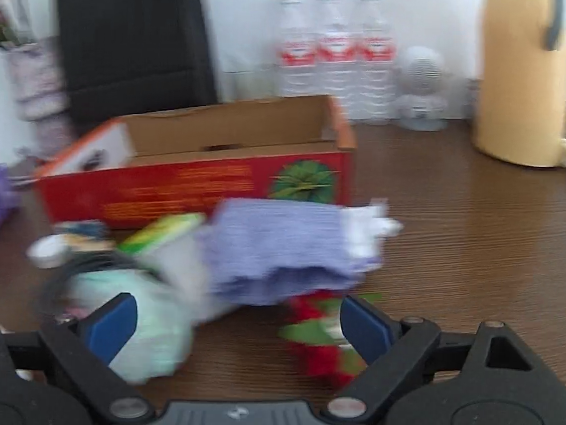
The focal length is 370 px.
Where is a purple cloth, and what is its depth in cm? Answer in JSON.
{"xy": [267, 251], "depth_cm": 21.6}
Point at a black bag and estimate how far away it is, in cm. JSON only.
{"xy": [131, 28], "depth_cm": 51.0}
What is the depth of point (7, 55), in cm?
55.5
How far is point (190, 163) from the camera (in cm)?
32.2
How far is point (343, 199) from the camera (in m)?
0.318
